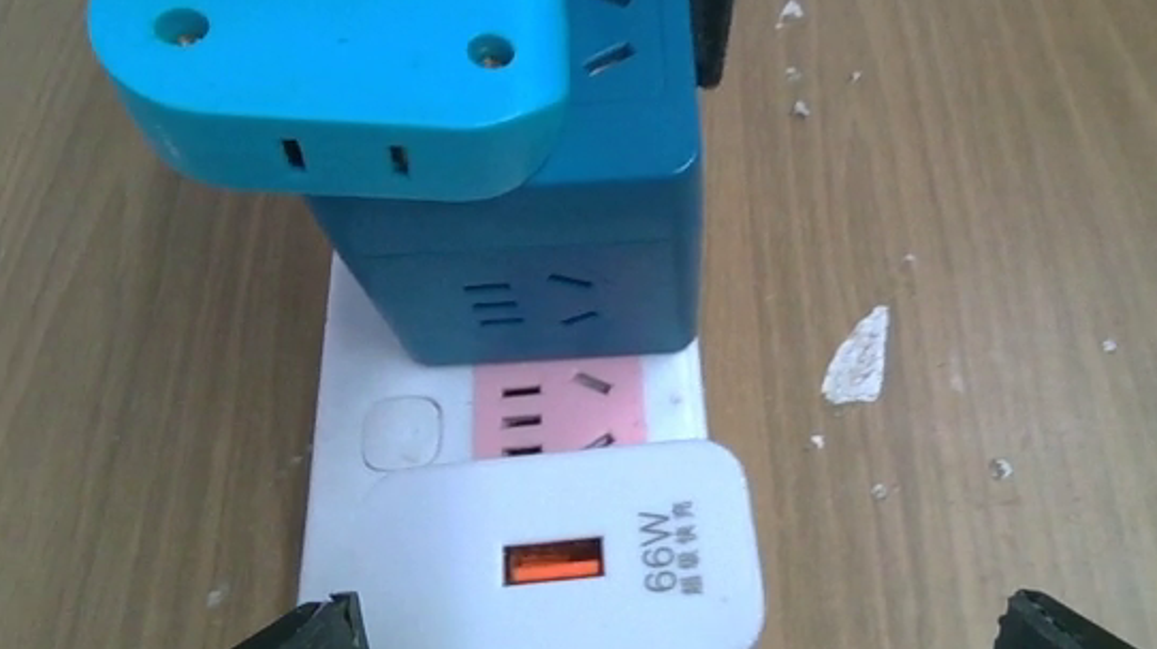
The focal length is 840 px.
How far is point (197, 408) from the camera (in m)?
0.202
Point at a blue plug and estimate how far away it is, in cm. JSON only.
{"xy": [534, 267], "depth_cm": 13.4}
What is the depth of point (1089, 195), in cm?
21.9
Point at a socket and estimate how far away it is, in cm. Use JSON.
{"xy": [558, 406], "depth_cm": 16.1}
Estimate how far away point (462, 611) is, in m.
0.100
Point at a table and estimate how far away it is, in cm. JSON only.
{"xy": [1100, 214], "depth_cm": 21.6}
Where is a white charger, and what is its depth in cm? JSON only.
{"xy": [556, 566], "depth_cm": 10.2}
